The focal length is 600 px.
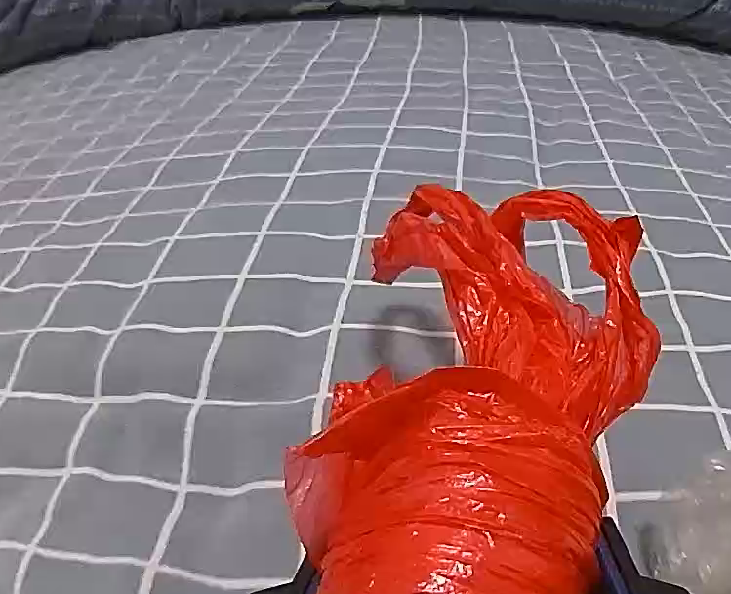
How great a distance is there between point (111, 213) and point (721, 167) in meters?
0.413

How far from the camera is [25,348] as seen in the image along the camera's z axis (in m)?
0.250

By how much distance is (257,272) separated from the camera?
280 mm

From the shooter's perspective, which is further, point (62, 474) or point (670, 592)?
point (62, 474)

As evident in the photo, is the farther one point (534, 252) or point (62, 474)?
point (534, 252)

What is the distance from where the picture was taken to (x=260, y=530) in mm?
174

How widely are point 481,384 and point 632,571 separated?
4.2 cm

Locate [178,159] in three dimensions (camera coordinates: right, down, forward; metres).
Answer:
(-0.131, -0.098, 0.399)

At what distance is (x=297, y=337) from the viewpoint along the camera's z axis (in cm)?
24.0

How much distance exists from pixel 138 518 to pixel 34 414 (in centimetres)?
7.8

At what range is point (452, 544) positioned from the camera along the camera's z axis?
81mm

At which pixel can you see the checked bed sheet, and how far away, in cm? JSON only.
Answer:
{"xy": [79, 303], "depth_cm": 27.3}

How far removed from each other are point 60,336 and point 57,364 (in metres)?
0.019

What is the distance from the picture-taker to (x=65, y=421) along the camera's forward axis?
0.706 ft

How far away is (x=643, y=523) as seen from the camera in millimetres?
166

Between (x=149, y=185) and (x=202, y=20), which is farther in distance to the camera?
(x=202, y=20)

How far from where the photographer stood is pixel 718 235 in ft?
0.976

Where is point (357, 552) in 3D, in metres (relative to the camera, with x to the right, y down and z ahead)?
(-0.002, 0.038, 0.084)
